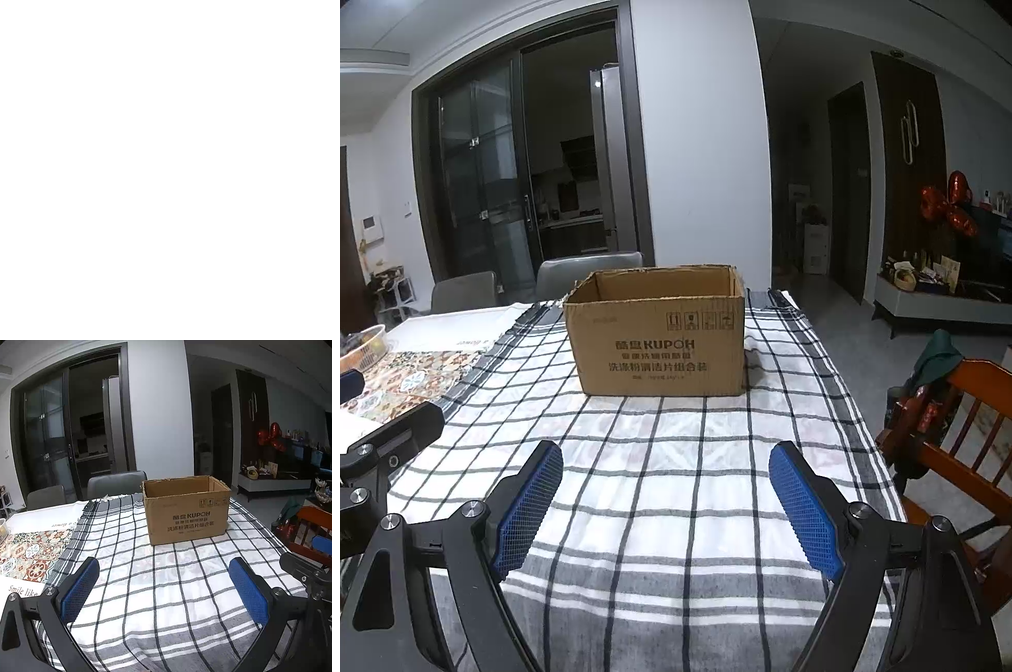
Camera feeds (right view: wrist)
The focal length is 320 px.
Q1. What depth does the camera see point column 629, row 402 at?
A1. 0.45 metres

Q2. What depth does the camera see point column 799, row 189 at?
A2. 3.32 metres

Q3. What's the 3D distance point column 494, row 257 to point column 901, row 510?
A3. 2.22 metres

